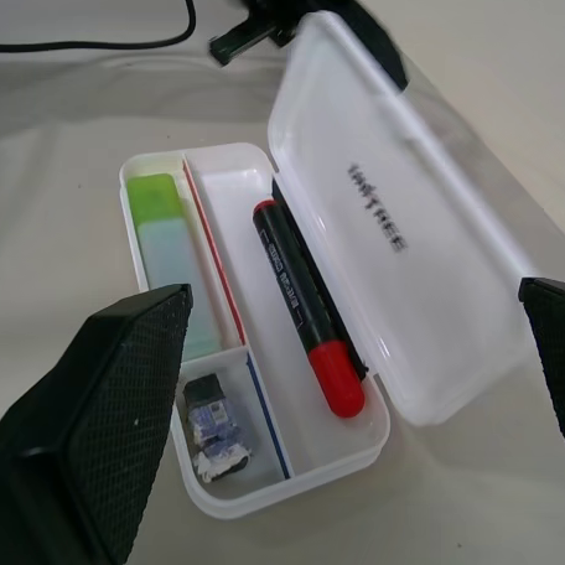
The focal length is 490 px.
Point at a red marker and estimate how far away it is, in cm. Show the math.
Location: (300, 305)
Endpoints: (291, 316), (321, 304)
Apparent size = √((321 − 291)² + (316 − 304)²) = 32 px
True size ≈ 1.6 cm
Depth = focal length × true size / apparent size = 490 × 1.6 / 32 = 24.5 cm
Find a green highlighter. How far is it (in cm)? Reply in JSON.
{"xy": [164, 237], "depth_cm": 26.7}
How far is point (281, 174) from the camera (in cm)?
27.7
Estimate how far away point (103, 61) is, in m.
0.36
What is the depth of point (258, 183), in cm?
30.7
